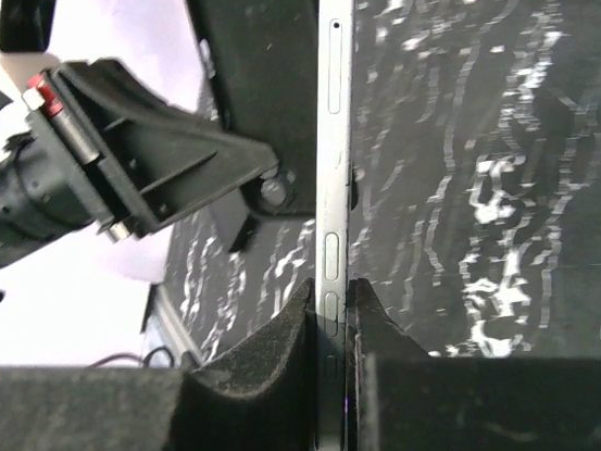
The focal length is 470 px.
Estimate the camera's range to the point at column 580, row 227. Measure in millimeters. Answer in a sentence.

The estimated depth of the point at column 580, row 227 from the camera is 228 mm.

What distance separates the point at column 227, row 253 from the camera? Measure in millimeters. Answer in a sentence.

Measured from the camera, the point at column 227, row 253 is 607 mm away.

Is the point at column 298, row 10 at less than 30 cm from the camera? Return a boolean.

true

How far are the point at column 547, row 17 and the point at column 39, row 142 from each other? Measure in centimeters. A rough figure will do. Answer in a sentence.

As the crow flies, the point at column 547, row 17 to the point at column 39, row 142 is 30 cm.

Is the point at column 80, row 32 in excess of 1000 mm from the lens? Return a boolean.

false

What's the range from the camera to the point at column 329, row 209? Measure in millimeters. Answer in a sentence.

Seen from the camera, the point at column 329, row 209 lies at a depth of 109 mm.

